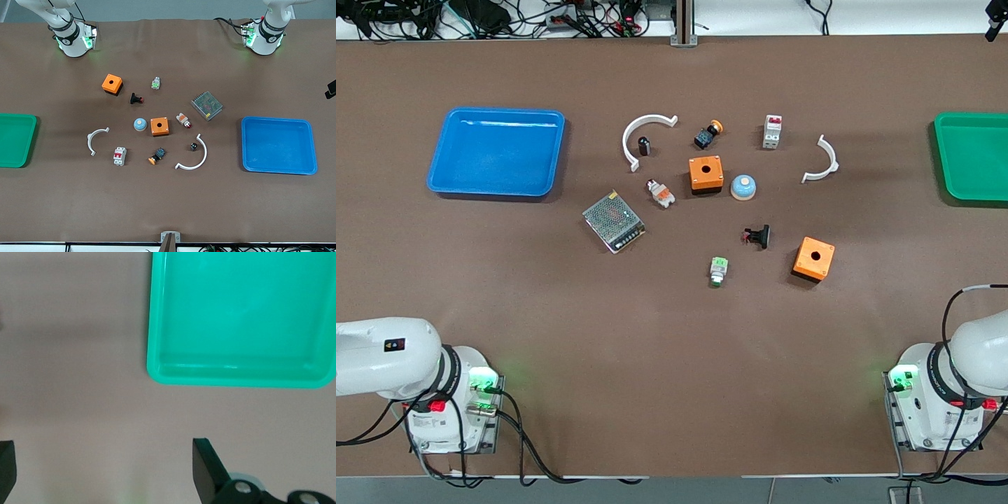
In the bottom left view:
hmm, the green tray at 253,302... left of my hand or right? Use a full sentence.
With the gripper as reference, the green tray at 253,302 sits to the right.
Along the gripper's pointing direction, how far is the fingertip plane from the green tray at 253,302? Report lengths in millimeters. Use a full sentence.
Along where the gripper points, the separation between its tips and the green tray at 253,302 is 348 mm.
